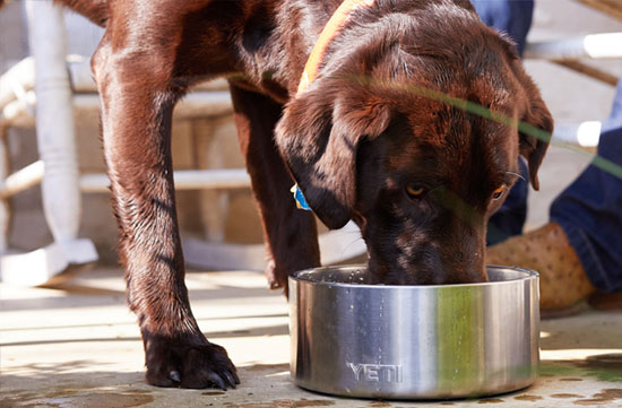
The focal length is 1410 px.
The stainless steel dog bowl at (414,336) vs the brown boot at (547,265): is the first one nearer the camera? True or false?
true
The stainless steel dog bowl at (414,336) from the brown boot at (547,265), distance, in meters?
0.571 meters
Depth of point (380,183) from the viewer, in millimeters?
1273 millimeters
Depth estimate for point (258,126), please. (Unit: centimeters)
170.8 centimeters
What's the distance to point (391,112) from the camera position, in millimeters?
1254 millimeters
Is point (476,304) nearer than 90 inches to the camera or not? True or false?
true
